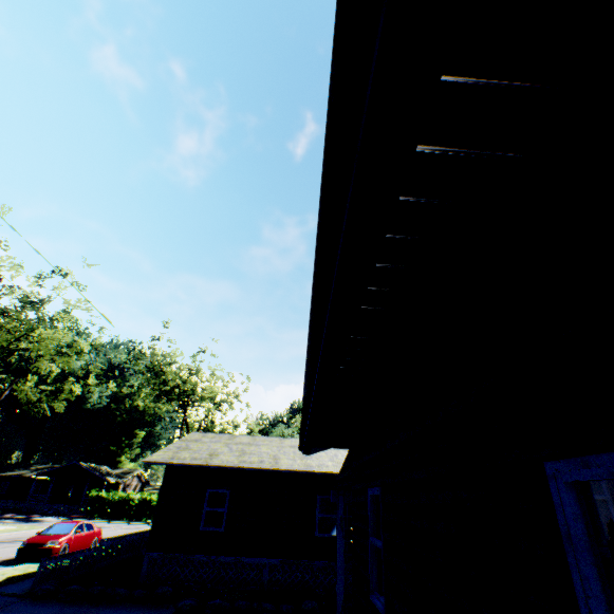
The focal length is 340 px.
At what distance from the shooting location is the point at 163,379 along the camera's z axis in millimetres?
58997

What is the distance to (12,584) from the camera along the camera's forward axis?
40.3 feet

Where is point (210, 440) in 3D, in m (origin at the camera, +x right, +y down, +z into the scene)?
(-5.46, 7.62, 19.28)

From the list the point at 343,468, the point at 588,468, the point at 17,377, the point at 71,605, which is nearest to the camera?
the point at 588,468

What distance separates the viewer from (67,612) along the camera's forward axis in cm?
1012

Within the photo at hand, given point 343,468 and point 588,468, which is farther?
point 343,468

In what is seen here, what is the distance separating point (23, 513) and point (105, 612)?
49853 millimetres

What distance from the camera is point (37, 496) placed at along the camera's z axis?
53046 mm

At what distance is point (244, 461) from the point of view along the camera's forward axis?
606 inches

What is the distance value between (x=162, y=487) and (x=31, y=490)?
50637 millimetres

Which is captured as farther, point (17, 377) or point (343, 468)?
point (17, 377)

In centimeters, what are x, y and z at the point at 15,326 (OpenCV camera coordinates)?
(-2449, 164, 2929)

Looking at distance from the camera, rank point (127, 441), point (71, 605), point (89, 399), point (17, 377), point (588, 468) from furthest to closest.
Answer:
point (127, 441) > point (89, 399) > point (17, 377) > point (71, 605) > point (588, 468)

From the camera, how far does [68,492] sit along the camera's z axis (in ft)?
187

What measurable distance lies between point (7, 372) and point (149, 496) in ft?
165

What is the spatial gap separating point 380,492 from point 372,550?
1.30m

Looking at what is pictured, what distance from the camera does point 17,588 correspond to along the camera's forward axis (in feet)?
39.2

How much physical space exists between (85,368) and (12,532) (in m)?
55.4

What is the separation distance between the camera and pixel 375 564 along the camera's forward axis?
5448 millimetres

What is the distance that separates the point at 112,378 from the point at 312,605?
81.2 meters

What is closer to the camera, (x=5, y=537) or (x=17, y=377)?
(x=5, y=537)

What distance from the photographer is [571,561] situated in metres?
1.54

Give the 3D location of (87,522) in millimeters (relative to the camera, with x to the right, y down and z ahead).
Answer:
(-12560, 12367, 19416)
